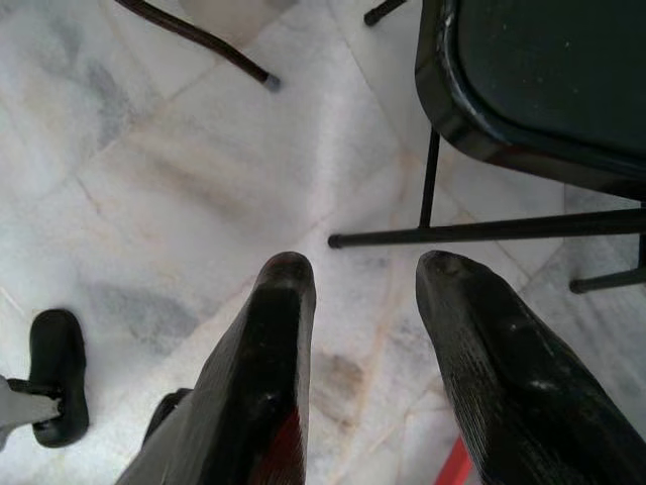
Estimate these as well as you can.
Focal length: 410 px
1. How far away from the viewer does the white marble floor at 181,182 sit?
around 67 cm
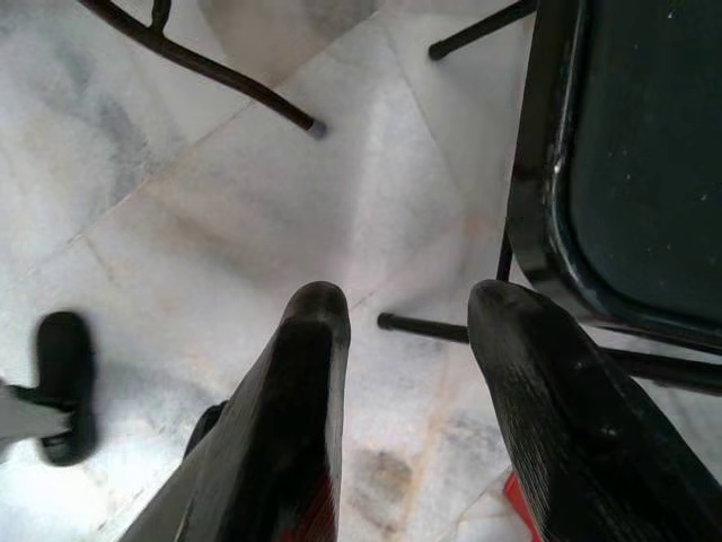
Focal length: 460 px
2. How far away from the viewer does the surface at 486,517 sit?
around 65 cm
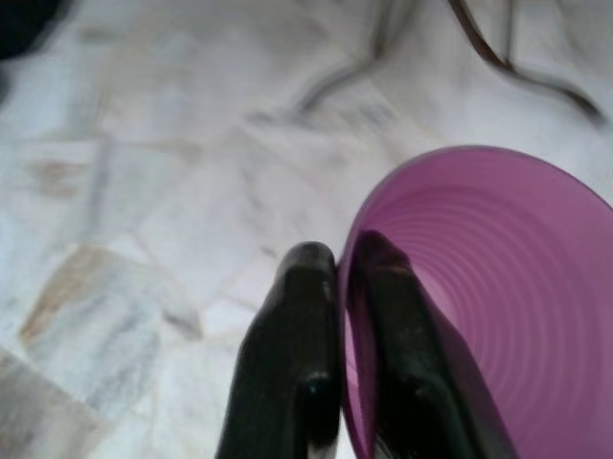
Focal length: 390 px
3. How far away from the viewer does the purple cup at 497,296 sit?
around 13 cm
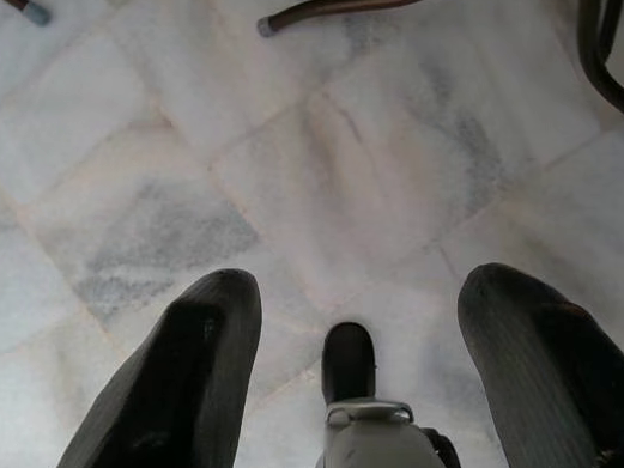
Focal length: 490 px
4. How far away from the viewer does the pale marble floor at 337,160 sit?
around 72 cm
